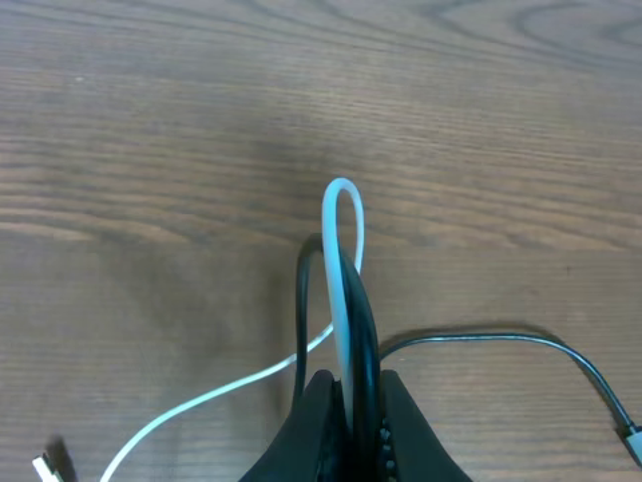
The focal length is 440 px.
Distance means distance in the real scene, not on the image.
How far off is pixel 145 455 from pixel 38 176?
206 millimetres

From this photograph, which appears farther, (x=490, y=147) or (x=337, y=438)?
(x=490, y=147)

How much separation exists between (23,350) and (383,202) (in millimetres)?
256

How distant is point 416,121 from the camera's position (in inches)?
14.53

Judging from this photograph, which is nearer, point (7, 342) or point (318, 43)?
point (7, 342)

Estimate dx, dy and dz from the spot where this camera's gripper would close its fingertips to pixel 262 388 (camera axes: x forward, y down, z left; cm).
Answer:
(18.5, 6.0, 4.3)

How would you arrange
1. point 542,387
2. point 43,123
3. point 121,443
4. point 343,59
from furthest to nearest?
point 343,59 > point 43,123 > point 542,387 > point 121,443

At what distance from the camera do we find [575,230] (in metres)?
0.343

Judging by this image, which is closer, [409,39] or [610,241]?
[610,241]

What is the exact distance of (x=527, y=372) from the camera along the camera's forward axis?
29.6 cm

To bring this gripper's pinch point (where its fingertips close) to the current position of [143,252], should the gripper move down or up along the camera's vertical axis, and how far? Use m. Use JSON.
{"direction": "up", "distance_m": 0.026}

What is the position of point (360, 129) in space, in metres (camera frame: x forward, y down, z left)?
(0.361, -0.093, -0.034)

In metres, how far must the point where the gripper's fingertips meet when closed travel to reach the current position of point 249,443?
0.200

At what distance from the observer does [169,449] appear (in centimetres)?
26.3

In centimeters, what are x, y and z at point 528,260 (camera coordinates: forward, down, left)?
(32.9, 1.5, -16.4)

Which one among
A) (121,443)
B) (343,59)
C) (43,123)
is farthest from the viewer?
(343,59)

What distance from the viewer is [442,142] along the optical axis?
1.193 feet

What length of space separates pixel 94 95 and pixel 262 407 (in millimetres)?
269

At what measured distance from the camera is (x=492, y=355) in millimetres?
298

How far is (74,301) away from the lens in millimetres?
291

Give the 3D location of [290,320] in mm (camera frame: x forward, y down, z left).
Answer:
(297, 54, 20)

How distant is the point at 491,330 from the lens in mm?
305

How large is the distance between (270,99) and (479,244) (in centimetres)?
20.6

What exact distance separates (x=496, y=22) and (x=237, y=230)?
0.338m

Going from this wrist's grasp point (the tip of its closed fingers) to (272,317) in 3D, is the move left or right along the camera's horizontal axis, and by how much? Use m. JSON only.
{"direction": "left", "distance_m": 0.039}

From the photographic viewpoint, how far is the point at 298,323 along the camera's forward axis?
0.295 metres

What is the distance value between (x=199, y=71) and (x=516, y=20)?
31.9cm
